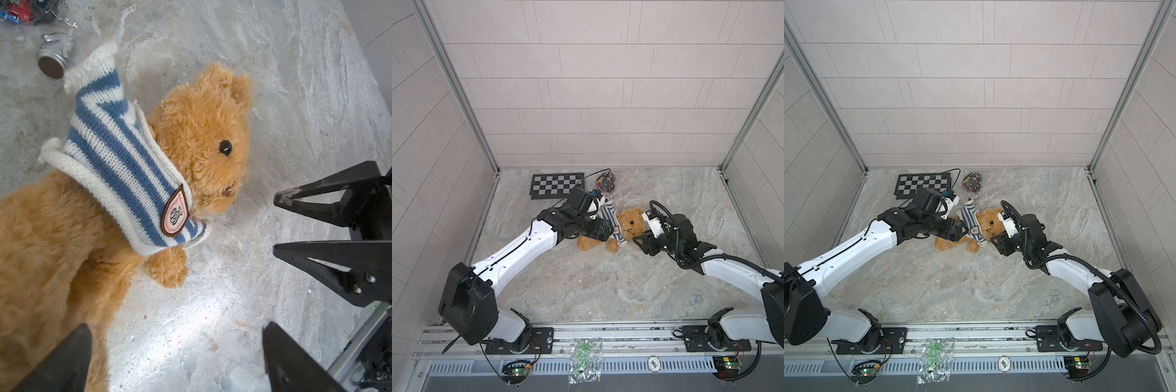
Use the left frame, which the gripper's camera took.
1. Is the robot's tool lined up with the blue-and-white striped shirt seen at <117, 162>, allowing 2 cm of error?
No.
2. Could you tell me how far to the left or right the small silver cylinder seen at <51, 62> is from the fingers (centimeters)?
12.5 cm left.
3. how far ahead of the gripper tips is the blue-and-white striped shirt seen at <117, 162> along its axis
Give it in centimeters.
7.2 cm.
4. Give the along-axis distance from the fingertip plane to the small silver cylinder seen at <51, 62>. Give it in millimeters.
204 mm.
